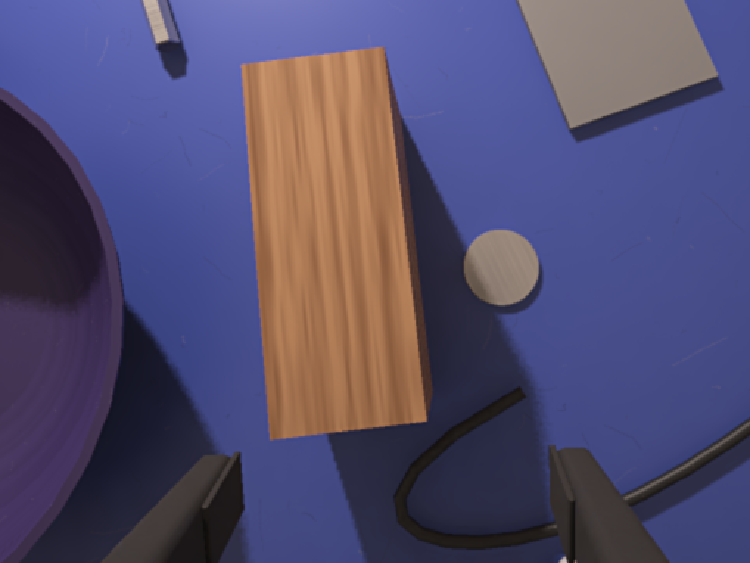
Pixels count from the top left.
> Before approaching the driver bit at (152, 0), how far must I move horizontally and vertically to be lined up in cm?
The lateral and vertical move bringing the gripper in line with the driver bit at (152, 0) is 9.2 cm left and 11.3 cm up.
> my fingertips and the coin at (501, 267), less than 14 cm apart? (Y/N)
Y
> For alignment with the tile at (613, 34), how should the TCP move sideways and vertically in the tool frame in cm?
Getting the TCP in line with the tile at (613, 34) takes 7.0 cm right and 10.1 cm up.
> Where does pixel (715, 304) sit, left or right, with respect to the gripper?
In the photo, pixel (715, 304) is found to the right of the gripper.
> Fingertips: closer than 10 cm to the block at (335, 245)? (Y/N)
Y
